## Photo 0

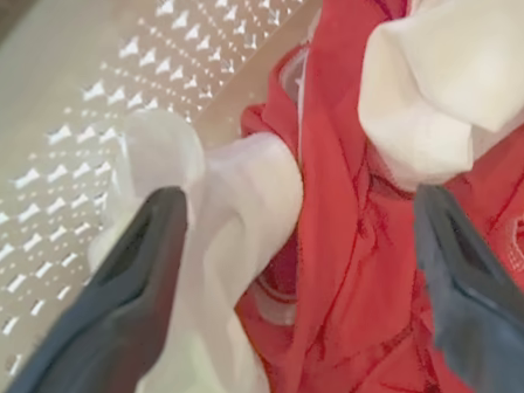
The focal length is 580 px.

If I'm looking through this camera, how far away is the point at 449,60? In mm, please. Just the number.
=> 156
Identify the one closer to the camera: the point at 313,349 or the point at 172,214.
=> point at 172,214
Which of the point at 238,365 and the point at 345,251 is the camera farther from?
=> point at 345,251
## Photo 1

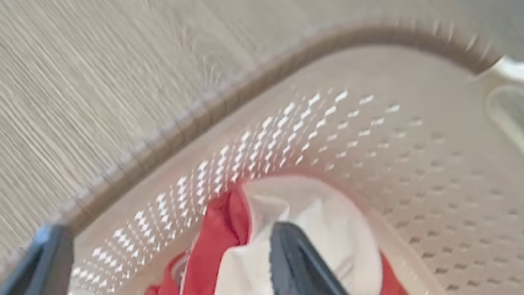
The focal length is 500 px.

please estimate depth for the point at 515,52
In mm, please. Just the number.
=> 405
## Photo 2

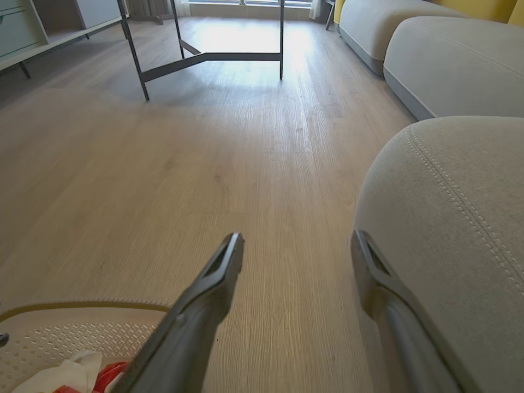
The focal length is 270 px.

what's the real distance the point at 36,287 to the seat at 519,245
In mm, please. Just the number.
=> 775
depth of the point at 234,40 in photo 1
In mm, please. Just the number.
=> 367
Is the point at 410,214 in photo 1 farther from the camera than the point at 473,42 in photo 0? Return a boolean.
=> True
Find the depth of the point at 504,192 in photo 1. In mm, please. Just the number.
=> 243
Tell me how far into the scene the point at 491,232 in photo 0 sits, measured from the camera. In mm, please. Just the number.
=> 211
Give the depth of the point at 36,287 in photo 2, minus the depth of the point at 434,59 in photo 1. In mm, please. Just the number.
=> 372
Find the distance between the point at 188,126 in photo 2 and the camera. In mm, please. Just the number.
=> 1088
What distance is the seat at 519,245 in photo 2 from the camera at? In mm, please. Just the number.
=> 182
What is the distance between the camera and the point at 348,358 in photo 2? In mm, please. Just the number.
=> 438
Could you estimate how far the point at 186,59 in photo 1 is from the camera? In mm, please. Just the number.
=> 357
